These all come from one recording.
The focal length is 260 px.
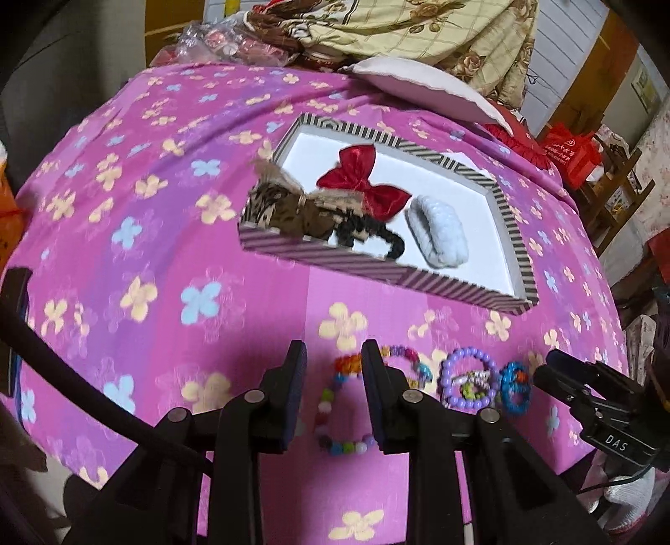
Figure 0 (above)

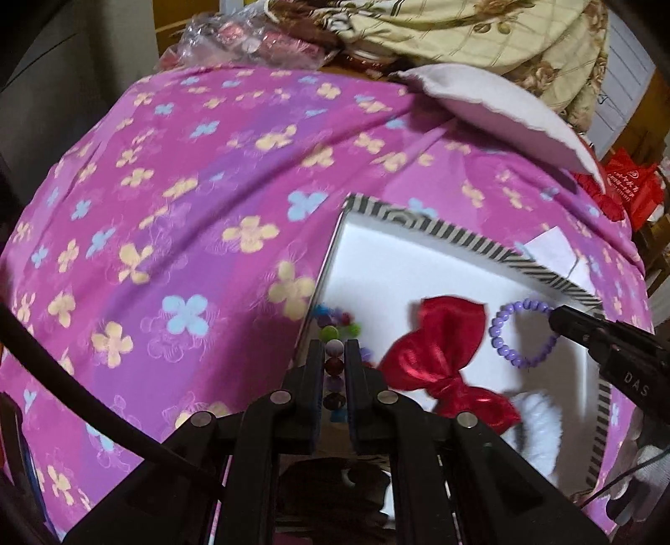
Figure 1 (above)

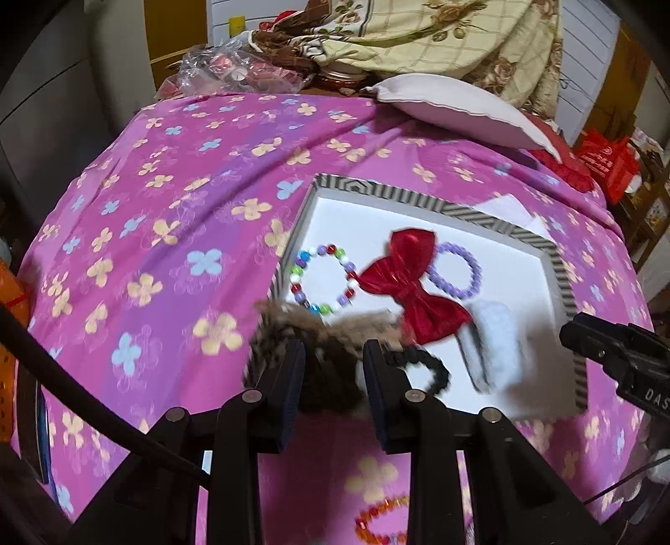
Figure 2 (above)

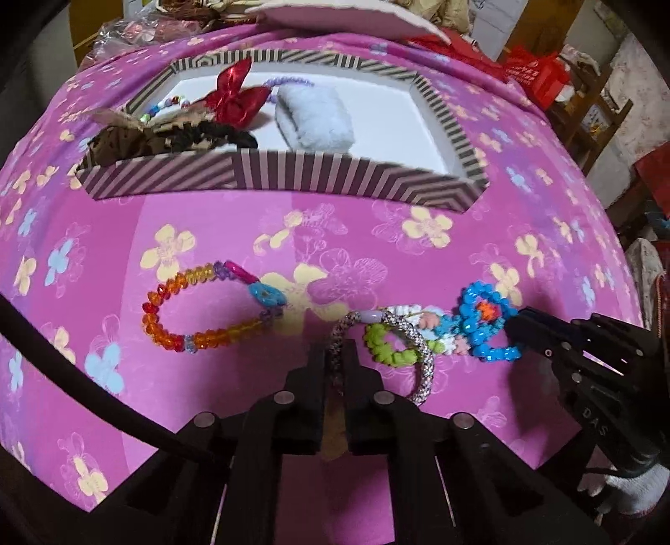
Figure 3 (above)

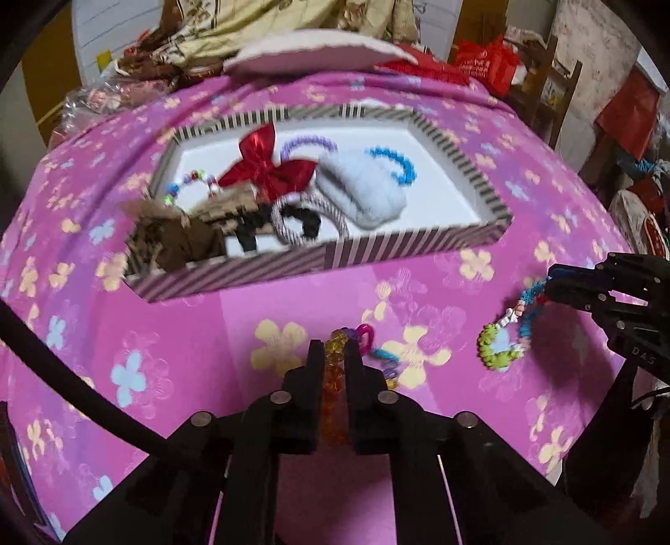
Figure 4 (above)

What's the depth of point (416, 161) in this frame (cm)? 28.6
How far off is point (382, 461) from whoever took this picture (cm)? 12.9
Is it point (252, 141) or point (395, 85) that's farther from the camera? point (395, 85)
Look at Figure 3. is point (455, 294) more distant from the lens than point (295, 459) yes
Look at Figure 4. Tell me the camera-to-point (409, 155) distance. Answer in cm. 29.1
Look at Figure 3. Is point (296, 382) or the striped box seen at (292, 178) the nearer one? point (296, 382)
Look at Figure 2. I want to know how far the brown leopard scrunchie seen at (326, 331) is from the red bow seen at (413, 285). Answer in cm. 8.8
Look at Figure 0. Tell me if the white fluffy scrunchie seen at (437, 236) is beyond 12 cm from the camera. yes
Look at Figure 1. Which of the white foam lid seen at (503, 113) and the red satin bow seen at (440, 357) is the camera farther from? white foam lid
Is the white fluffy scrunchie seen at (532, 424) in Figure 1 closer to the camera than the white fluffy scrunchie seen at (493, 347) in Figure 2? yes
